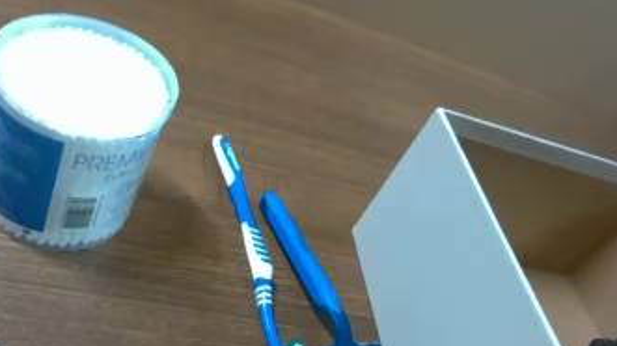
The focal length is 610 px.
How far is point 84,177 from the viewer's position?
252 millimetres

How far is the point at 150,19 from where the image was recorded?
0.465 metres

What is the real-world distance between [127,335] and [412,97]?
0.375 metres

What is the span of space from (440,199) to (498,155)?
0.235 feet

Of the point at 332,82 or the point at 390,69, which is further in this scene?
the point at 390,69

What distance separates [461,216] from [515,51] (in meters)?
0.446

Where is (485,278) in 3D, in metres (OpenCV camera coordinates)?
(0.076, 0.045, 0.265)

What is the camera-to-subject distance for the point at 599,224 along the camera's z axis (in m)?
0.409

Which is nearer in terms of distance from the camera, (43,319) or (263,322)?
(43,319)

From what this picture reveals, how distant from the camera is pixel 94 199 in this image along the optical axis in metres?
0.265

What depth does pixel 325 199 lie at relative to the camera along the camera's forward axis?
0.395m

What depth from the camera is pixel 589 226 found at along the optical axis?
41.0 centimetres

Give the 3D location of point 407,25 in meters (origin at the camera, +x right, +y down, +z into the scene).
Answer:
(0.104, -0.158, 0.641)

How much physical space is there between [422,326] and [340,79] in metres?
0.279

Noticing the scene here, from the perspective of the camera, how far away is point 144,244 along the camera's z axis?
30.6 cm

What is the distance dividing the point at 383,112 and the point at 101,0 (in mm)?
244

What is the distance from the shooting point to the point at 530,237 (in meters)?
0.413

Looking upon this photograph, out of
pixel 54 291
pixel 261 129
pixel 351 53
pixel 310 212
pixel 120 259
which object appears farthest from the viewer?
pixel 351 53

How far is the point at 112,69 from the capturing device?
26.9 centimetres

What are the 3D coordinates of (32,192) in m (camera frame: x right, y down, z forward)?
(-0.117, 0.008, 0.254)

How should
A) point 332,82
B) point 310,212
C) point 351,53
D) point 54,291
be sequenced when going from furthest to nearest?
1. point 351,53
2. point 332,82
3. point 310,212
4. point 54,291

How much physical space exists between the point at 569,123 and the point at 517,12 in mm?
144

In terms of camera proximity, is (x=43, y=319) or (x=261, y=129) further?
(x=261, y=129)
